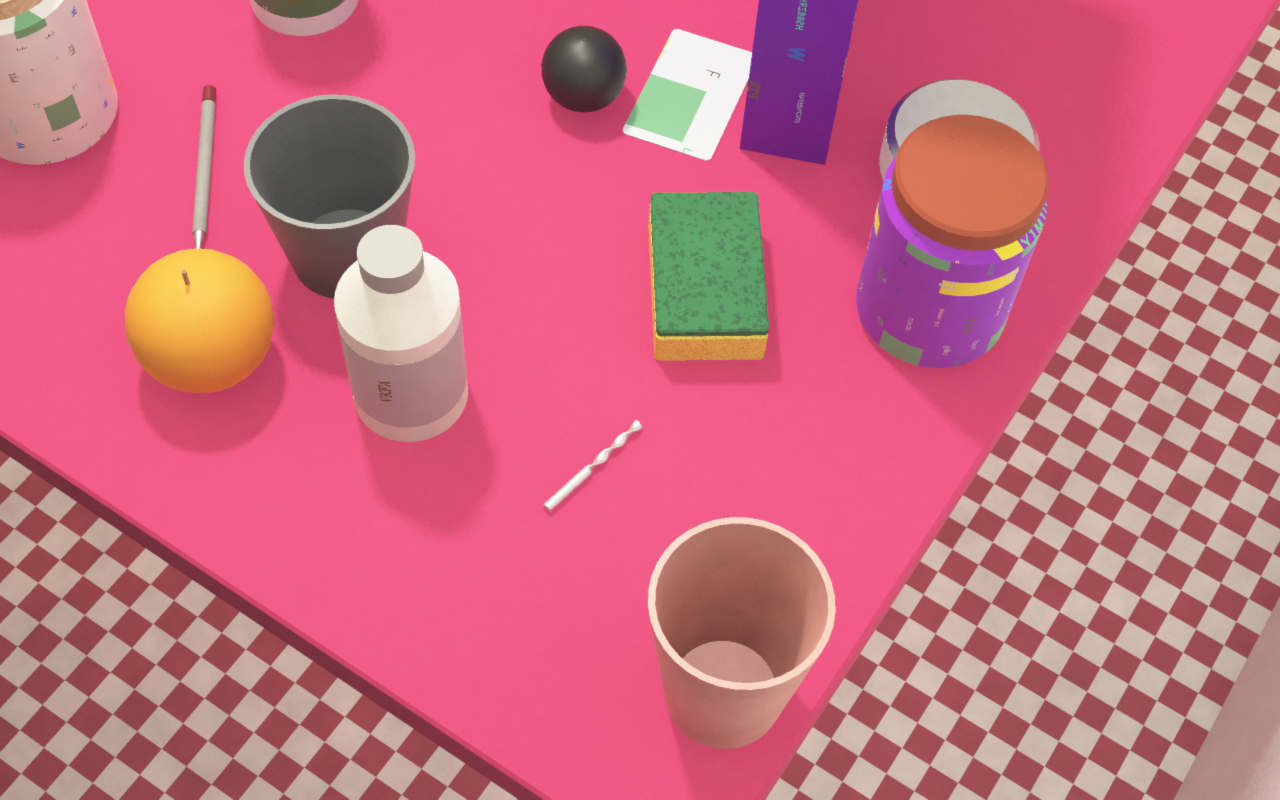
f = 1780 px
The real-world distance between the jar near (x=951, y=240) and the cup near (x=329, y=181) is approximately 33.9cm.
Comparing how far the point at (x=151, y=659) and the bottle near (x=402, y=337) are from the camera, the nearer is the bottle near (x=402, y=337).
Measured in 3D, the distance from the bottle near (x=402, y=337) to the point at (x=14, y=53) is 26.7cm.
